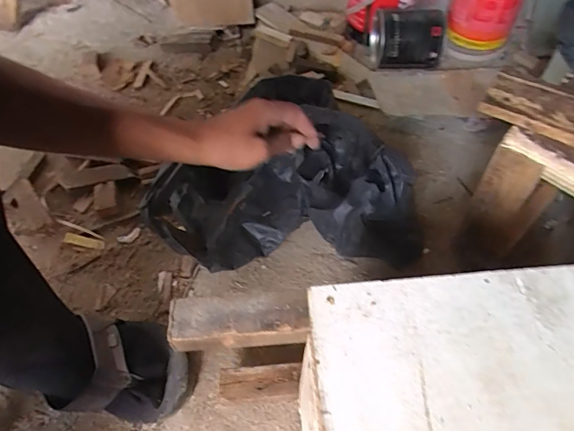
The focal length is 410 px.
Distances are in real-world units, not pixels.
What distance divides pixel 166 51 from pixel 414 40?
54.5cm

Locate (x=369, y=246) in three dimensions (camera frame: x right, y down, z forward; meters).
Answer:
(0.099, 0.037, 0.485)

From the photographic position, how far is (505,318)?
281mm

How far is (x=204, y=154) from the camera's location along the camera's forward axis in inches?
17.05

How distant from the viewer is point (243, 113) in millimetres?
439

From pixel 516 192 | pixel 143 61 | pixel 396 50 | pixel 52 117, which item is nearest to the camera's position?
pixel 52 117

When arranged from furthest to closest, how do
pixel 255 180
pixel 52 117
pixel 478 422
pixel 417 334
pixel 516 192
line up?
pixel 255 180 > pixel 516 192 > pixel 52 117 > pixel 417 334 > pixel 478 422

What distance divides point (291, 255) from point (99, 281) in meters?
0.276

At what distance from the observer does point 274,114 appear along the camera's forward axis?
45.2cm

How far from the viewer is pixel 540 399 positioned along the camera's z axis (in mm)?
247

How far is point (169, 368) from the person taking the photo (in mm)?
486

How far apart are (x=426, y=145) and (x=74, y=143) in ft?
1.768

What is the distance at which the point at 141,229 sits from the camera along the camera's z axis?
67.0cm

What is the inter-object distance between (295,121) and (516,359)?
0.316 m

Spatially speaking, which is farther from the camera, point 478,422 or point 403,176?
point 403,176

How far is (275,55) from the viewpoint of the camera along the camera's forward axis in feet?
2.913

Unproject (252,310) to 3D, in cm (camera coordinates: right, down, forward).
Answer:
(-2.4, 6.8, 29.6)

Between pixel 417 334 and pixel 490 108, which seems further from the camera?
pixel 490 108

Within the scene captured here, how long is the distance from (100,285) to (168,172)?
20.5cm

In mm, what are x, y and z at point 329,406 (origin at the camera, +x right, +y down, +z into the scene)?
(27, 118, 249)

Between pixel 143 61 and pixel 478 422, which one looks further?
pixel 143 61

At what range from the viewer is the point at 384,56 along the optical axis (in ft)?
2.696
